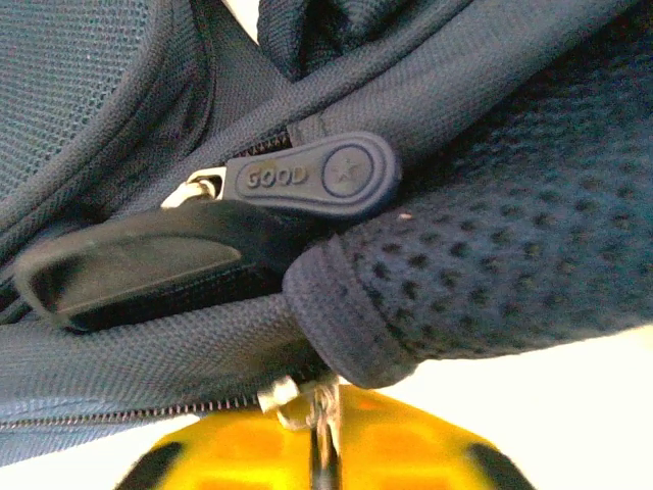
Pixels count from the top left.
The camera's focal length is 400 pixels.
Question: Is the backpack seen at (506, 109) located on the left relative to the gripper in this image? Write 1 for yes and 0 for no.
Answer: 0

Question: Could you estimate how far the dark fabric seen at (515, 250) is from the fingertips of the gripper?
Answer: about 5.7 cm

Question: how far forward must the claw go to be level with the backpack seen at (506, 109)
Answer: about 1.3 cm

